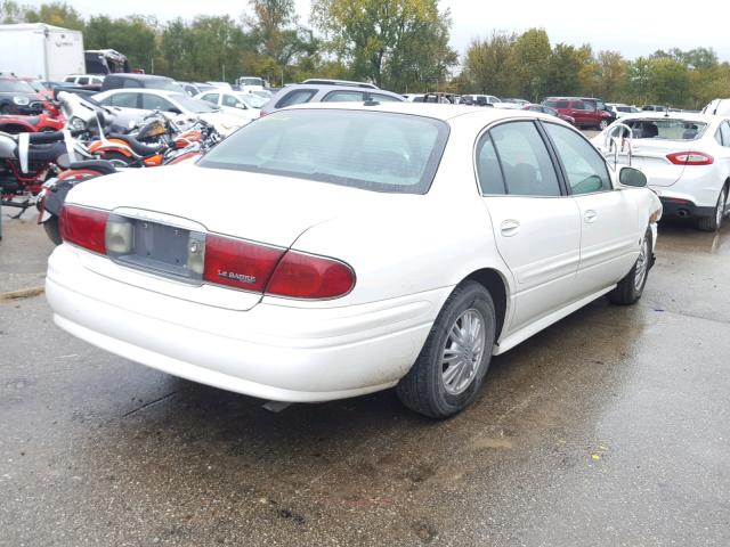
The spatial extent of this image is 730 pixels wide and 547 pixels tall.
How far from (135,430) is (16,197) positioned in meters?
6.24

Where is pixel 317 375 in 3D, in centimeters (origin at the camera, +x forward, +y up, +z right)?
(279, -40, -18)

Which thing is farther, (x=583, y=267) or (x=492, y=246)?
(x=583, y=267)

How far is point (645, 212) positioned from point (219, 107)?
14.4 meters

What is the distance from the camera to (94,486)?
2912 millimetres

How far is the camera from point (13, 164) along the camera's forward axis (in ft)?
25.8

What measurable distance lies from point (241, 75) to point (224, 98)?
50959 millimetres

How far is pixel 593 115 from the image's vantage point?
40656 mm

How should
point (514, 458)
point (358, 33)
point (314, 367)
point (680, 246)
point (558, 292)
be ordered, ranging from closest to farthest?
point (314, 367), point (514, 458), point (558, 292), point (680, 246), point (358, 33)

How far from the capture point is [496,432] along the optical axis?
11.7 feet

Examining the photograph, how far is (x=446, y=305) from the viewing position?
3342 millimetres

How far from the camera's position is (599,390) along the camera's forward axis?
4176mm

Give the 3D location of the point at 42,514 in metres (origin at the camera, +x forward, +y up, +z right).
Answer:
(2.71, -0.91, -1.21)

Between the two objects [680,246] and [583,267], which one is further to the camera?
[680,246]

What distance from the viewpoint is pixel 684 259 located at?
319 inches

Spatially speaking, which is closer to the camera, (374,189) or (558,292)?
(374,189)

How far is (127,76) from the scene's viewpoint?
1856 centimetres

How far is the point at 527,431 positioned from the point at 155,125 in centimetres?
785

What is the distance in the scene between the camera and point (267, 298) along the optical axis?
2.79 metres

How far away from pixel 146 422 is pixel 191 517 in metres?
0.89

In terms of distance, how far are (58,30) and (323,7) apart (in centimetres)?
3087

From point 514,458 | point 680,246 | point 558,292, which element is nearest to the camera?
point 514,458

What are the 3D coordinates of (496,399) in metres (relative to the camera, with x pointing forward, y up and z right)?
(3.98, -0.70, 0.73)
